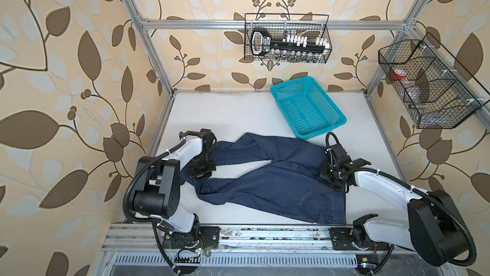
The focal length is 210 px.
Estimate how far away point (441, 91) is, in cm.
73.3
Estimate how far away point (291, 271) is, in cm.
69.7
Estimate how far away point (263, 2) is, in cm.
87.8
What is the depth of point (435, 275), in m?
0.70
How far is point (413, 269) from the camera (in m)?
0.70
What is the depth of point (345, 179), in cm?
64.4
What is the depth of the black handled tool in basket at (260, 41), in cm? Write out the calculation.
True span ≈ 11.7 cm
Edges: (260, 27), (260, 55)
Span in pixels = 55 − 27 = 28 px
Depth = focal length × true span ÷ span in pixels = 210 × 11.7 ÷ 28 = 87.8 cm
